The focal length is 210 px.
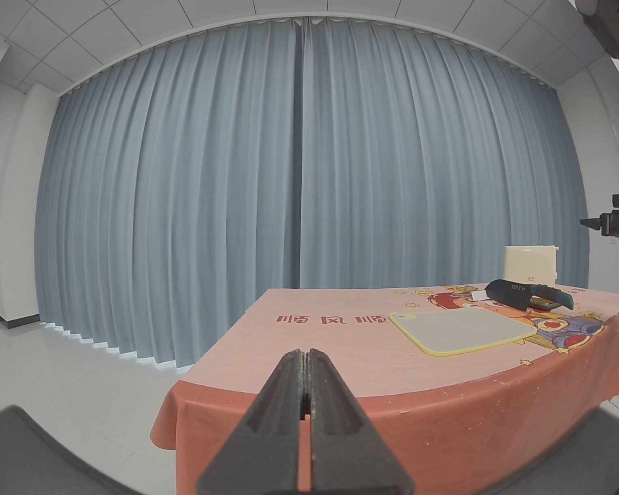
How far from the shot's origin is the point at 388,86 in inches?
49.68

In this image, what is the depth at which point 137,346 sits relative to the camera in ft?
4.036

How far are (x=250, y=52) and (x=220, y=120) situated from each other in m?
0.694

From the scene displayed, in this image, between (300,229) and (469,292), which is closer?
(469,292)

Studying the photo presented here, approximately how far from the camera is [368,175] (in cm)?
123.9

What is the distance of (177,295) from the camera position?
1257mm

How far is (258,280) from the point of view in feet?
4.079

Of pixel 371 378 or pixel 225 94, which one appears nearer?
pixel 371 378

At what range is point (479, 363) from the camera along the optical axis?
220 millimetres

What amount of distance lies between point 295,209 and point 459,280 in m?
1.199

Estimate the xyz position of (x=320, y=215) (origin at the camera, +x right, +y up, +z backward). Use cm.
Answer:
(6.8, 19.1, -125.5)

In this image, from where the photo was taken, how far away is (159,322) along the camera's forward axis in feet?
4.126

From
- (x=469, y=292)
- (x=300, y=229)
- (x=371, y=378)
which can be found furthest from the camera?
(x=300, y=229)

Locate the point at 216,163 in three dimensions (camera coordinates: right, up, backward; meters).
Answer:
(-0.610, 0.562, -1.268)

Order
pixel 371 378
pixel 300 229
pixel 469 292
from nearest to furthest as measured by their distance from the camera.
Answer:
pixel 371 378 → pixel 469 292 → pixel 300 229

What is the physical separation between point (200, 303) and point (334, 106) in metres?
1.561

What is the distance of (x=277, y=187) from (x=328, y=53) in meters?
1.141

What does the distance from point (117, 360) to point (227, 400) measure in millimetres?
1880

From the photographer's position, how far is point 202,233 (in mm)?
1260

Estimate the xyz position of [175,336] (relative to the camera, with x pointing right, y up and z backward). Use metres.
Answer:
(-0.923, -0.628, -1.244)

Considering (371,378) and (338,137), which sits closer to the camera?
(371,378)

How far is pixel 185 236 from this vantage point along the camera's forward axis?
1.266 metres

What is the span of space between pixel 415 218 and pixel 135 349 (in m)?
2.228
